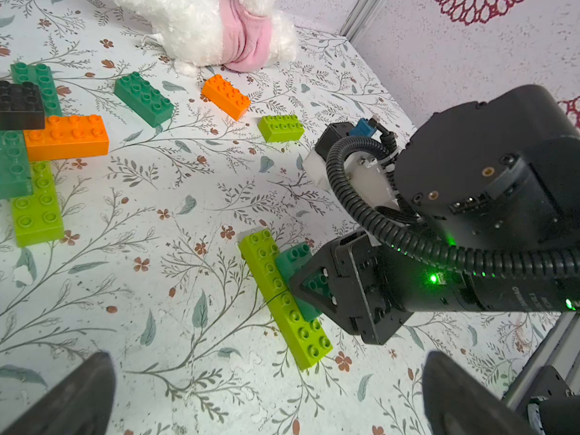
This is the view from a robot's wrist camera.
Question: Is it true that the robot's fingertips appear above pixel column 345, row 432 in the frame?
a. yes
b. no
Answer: a

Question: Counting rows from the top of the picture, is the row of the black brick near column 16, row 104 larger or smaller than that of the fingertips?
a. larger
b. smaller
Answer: b

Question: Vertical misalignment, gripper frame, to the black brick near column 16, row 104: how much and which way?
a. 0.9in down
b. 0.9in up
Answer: b

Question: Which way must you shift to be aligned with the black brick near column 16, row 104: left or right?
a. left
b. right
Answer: a

